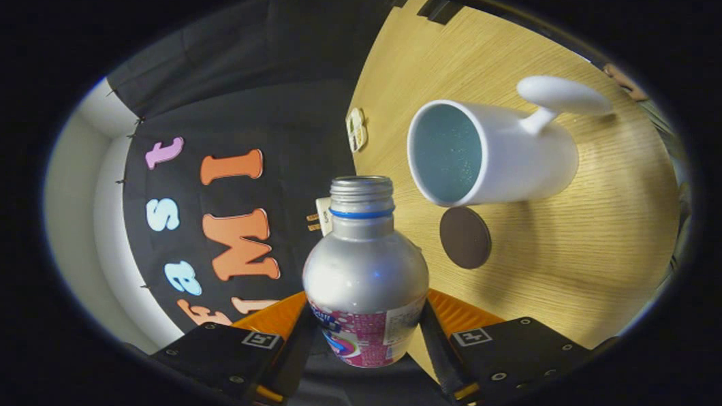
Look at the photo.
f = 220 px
extra depth of the surface at (248, 154) over the surface at (240, 340) (metres):
0.551
